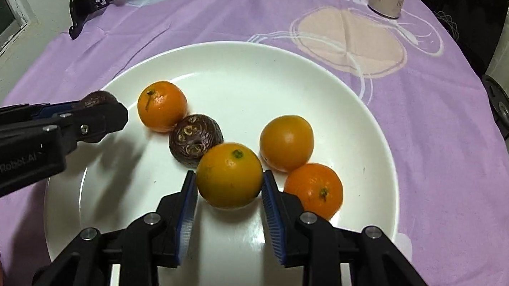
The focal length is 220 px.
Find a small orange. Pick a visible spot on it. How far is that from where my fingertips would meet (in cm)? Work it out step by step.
Where the fingertips would meet: at (233, 182), depth ≈ 12.9 cm
Small orange: at (161, 106), depth ≈ 15.5 cm
Forward = object depth − fingertip depth = 15.5 − 12.9 = 2.6 cm
Right of the fingertips ≈ -5.2 cm
Down from the fingertips ≈ -4.7 cm
Total distance = √(forward² + right² + down²) = √(2.6² + (-5.2)² + (-4.7)²) = 7.5 cm
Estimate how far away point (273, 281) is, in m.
0.11
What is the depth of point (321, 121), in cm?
16.0
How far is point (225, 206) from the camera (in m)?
0.10
